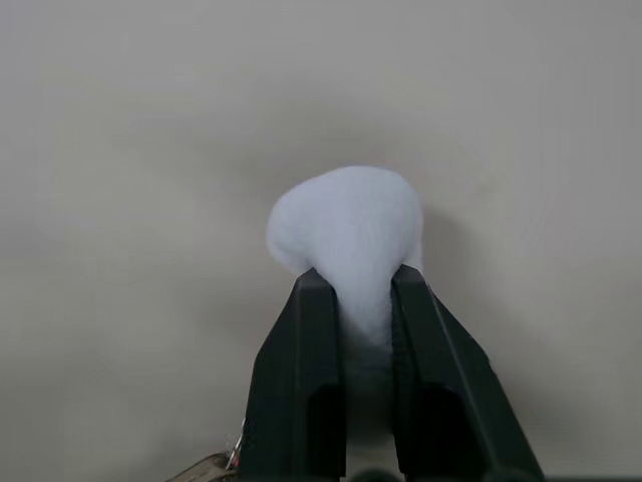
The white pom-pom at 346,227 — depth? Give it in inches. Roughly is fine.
3
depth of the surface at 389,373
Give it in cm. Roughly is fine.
7
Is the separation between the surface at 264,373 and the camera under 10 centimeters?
yes
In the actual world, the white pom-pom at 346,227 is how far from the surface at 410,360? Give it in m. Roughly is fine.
0.03
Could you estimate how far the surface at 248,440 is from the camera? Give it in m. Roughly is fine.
0.05
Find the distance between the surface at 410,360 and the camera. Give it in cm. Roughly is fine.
6
